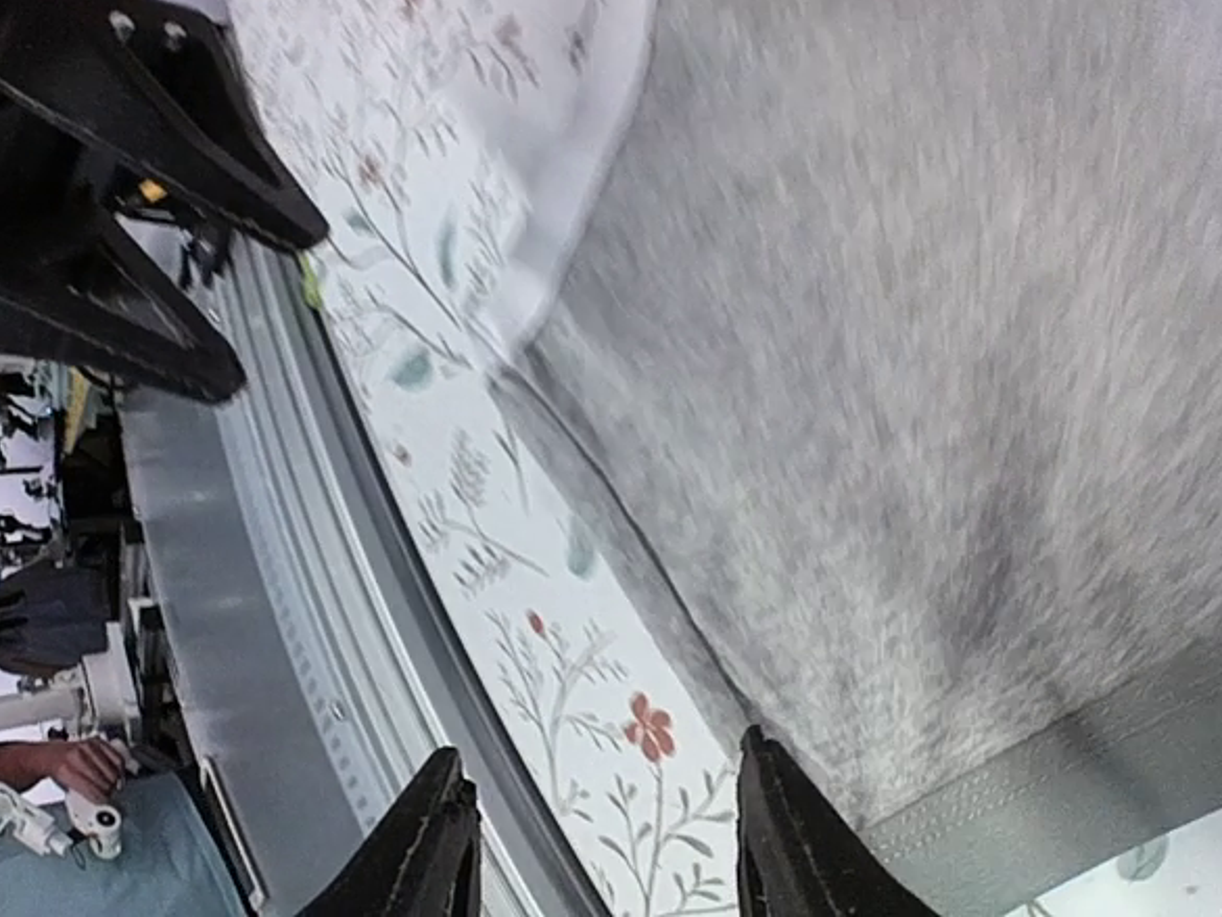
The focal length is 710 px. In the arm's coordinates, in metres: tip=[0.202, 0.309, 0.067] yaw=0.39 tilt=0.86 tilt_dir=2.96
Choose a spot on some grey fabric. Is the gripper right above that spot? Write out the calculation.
Grey fabric: at (928, 333)
Where the gripper would land: (825, 647)
Offset right in the image ≈ 0.022 m
Offset up in the image ≈ 0.064 m
Image right, in the arm's axes = (cos(yaw), sin(yaw)) = (cos(0.39), sin(0.39)) = (0.925, 0.380)
Image up, in the arm's axes = (-sin(yaw), cos(yaw)) = (-0.380, 0.925)
Move = offset right * image right + offset up * image up = 0.022 * (0.925, 0.380) + 0.064 * (-0.380, 0.925) = (-0.004, 0.068) m
Target = tip + move = (0.202, 0.309) + (-0.004, 0.068) = (0.198, 0.377) m
Length of the move = sqrt((-0.004)^2 + 0.068^2) = 0.068 m
Lined up (within 0.02 m)? 0.068 >= 0.02, so no
